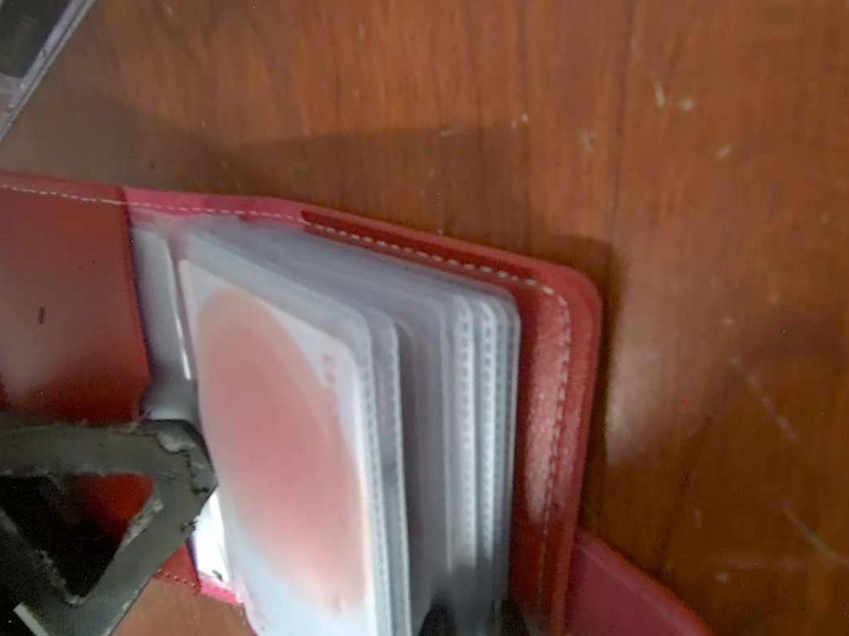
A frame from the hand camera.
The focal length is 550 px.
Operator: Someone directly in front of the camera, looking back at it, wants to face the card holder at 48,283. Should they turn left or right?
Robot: right
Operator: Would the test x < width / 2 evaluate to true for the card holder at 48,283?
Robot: yes
